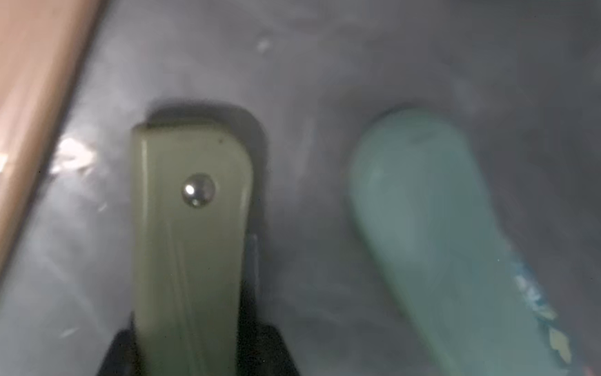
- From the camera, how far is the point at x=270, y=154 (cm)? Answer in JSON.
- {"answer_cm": 8.0}
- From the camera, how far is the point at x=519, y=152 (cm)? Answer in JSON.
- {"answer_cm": 9.0}
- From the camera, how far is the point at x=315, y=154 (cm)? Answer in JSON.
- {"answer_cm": 8.1}
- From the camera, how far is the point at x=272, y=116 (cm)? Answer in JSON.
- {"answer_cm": 7.8}
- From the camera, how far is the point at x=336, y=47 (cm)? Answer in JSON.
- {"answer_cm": 7.6}
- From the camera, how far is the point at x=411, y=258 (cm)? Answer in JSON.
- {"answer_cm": 8.9}
